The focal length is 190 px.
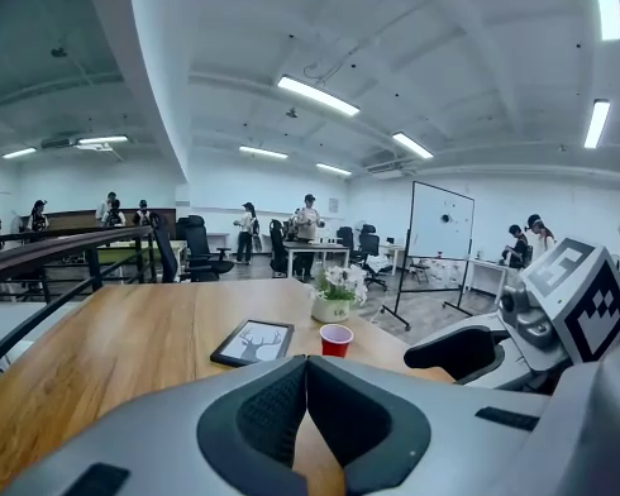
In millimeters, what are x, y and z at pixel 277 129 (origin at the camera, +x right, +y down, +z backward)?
(-790, -3004, -4432)

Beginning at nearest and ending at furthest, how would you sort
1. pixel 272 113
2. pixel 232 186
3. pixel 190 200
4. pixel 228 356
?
pixel 228 356
pixel 272 113
pixel 190 200
pixel 232 186

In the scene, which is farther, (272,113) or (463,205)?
(272,113)

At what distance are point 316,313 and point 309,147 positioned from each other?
5717 mm

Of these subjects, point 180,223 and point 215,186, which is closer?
point 180,223

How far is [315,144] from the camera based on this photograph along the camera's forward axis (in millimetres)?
5326

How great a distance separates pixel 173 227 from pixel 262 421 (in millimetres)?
5911

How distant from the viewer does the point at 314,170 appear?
635.4 cm

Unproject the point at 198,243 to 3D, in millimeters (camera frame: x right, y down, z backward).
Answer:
(-1611, -85, -2516)

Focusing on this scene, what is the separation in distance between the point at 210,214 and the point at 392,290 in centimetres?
511.7

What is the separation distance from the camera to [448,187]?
14.666ft

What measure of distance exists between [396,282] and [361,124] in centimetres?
362.1

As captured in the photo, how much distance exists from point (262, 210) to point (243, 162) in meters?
1.59

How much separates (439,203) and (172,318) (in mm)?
2834

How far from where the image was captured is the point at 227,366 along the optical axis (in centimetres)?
33.5

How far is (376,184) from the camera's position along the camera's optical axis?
6.17 meters

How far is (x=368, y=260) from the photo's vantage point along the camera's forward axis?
366.3 centimetres

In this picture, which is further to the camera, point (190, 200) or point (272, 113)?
point (190, 200)

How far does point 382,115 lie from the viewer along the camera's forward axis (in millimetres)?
3588

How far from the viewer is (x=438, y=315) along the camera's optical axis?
2.48 m

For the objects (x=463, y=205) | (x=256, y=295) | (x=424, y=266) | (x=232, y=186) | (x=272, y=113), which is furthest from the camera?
(x=232, y=186)

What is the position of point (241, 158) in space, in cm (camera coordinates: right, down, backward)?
(-205.8, -273.4, -536.9)

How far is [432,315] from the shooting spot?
245.6 centimetres
